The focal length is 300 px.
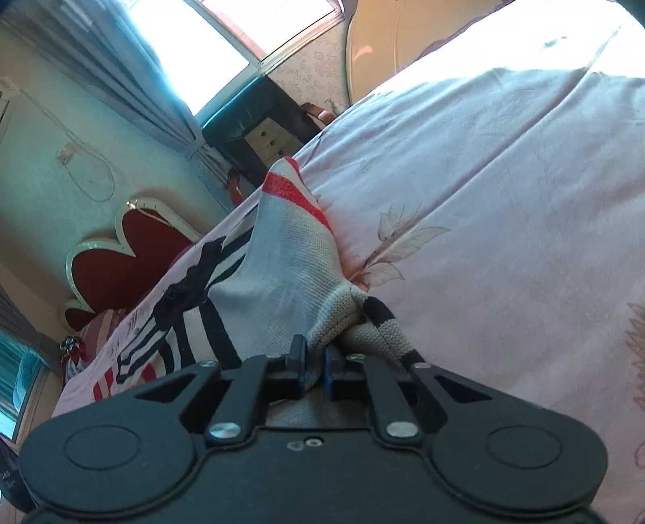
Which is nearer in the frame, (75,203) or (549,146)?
(549,146)

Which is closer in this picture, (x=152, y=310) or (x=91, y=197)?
(x=152, y=310)

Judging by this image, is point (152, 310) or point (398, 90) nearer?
point (398, 90)

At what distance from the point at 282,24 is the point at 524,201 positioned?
1.650 m

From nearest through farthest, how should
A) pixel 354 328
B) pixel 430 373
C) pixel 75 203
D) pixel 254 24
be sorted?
pixel 430 373
pixel 354 328
pixel 254 24
pixel 75 203

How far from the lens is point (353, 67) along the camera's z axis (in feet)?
4.225

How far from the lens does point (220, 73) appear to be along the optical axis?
49.98 inches

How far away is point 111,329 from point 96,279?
0.431 meters

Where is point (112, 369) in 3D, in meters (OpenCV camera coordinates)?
(-0.343, 0.160, 0.404)

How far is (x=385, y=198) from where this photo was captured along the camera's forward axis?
8.31 inches

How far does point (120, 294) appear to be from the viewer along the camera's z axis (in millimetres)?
1756

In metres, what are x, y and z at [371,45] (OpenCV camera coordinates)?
(0.295, -1.193, 1.208)

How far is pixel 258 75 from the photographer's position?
1.298 m

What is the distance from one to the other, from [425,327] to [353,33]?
1.638 m

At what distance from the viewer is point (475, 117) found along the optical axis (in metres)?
0.192

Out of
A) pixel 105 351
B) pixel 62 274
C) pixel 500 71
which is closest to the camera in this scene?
pixel 500 71

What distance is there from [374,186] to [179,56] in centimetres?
160.7

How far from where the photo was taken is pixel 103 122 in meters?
1.206

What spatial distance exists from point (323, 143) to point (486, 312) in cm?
31.6

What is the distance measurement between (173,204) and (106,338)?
2.957 ft

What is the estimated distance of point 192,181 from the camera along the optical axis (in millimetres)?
1538

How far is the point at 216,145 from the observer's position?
1341 mm

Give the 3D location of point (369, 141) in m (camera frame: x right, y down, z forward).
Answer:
(0.056, -0.137, 0.285)
